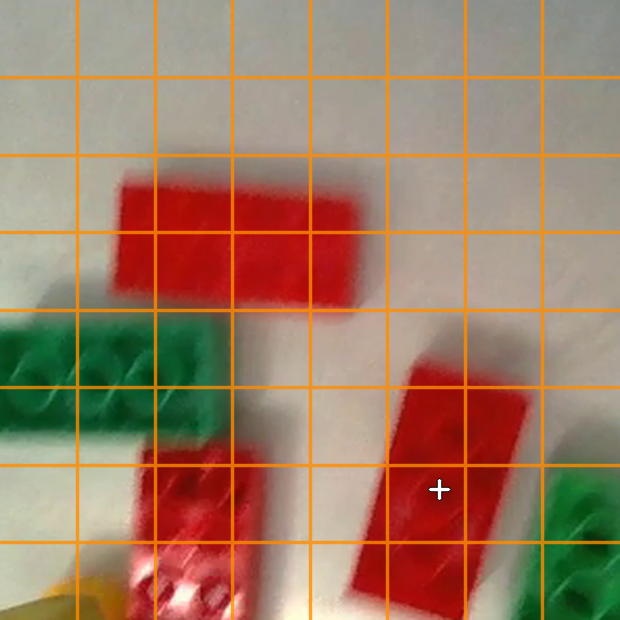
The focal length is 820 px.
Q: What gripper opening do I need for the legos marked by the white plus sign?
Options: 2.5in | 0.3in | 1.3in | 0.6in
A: 1.3in
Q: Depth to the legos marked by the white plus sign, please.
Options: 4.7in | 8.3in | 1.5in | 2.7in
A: 8.3in
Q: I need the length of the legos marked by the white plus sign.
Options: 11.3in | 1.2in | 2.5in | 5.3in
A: 2.5in
